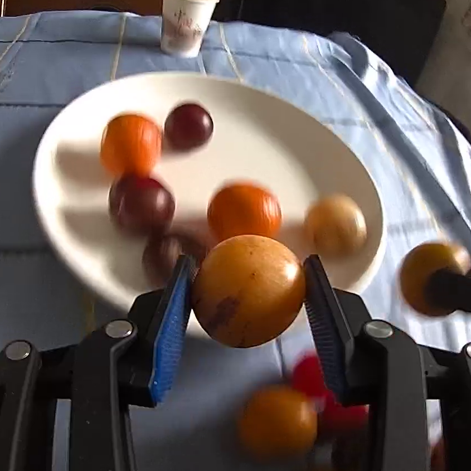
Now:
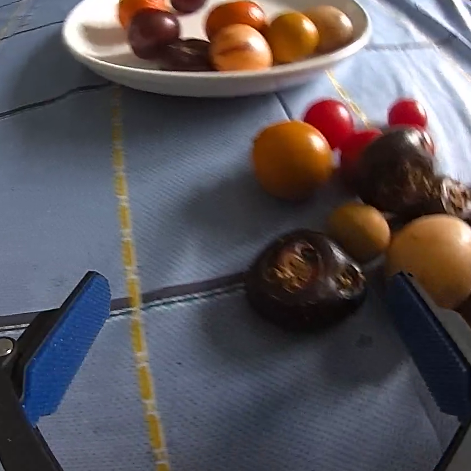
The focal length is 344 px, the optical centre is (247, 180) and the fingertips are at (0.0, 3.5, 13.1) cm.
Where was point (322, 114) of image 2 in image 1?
[313, 373]
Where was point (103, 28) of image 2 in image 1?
[82, 153]
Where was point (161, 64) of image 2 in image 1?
[143, 251]
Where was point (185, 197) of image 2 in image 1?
[162, 435]
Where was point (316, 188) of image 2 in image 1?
[294, 453]
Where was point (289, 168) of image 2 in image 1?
[274, 444]
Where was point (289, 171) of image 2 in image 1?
[273, 446]
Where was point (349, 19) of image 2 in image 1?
[363, 217]
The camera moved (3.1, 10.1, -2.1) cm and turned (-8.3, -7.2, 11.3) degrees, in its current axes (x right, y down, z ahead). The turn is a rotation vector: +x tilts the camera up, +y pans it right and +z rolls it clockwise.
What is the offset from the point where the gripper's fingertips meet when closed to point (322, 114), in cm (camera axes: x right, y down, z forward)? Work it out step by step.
Same point in image 1: (313, 373)
Lens distortion: too large to triangulate
Estimated depth ≈ 18.0 cm
Right of the camera ≈ 4.0 cm
Down from the camera ≈ -3.6 cm
From the fingertips = (right, down, depth) − fingertips = (4.0, -3.6, 18.0) − (0.0, 3.5, 13.1) = (4.0, -7.1, 4.9) cm
If I closed now, would that point be between the fingertips? no
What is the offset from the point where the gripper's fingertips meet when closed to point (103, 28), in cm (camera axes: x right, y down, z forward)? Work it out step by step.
Same point in image 1: (82, 153)
Lens distortion: too large to triangulate
Estimated depth ≈ 26.7 cm
Right of the camera ≈ -12.9 cm
Down from the camera ≈ -13.7 cm
From the fingertips = (right, down, depth) − fingertips = (-12.9, -13.7, 26.7) − (0.0, 3.5, 13.1) = (-12.9, -17.2, 13.6) cm
If I closed now, would that point be between the fingertips? no
